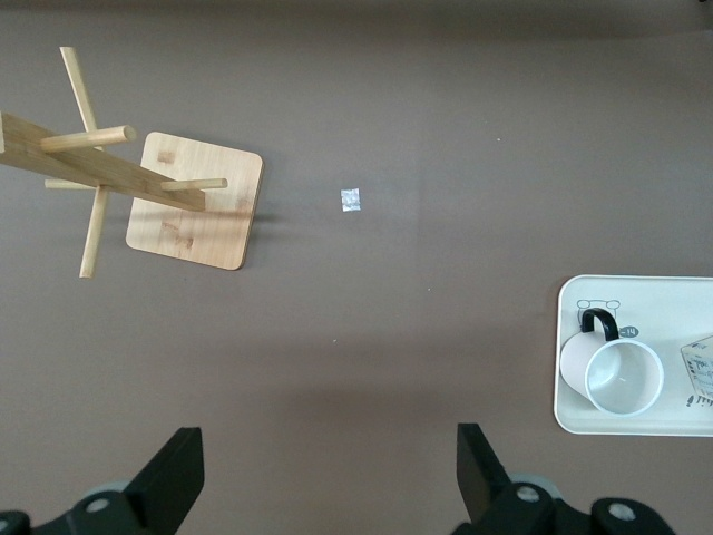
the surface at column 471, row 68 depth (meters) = 0.577
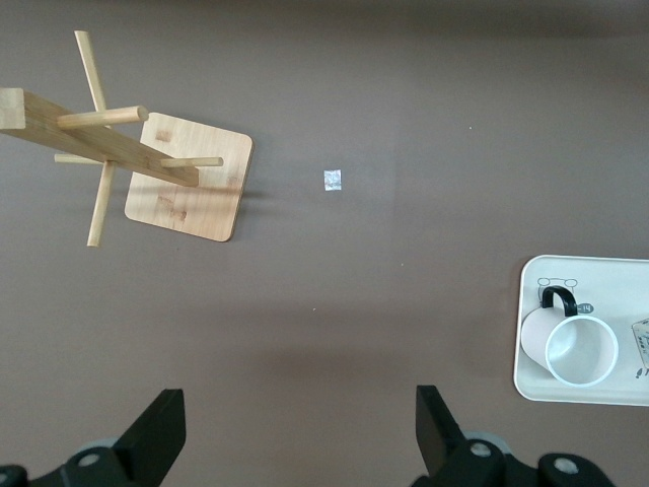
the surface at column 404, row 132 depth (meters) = 0.574
